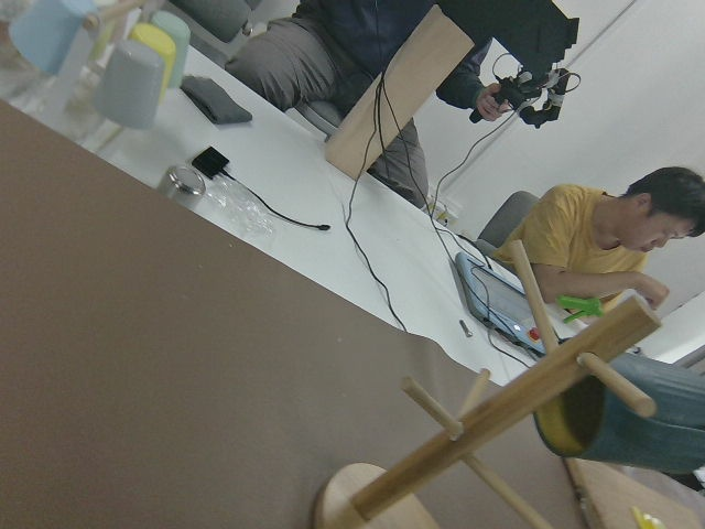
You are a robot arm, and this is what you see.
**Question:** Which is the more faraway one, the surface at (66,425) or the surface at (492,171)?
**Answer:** Out of the surface at (66,425) and the surface at (492,171), the one further from the camera is the surface at (492,171).

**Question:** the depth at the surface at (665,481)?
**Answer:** The surface at (665,481) has a depth from the camera of 0.917 m.

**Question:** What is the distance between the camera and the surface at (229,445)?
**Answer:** The z-distance from the camera to the surface at (229,445) is 0.395 m.

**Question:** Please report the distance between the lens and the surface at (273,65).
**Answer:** The surface at (273,65) has a depth from the camera of 1.237 m.

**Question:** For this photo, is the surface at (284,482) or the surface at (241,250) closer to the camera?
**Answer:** In this photo, of the surface at (284,482) and the surface at (241,250), the one closer to the camera is the surface at (284,482).

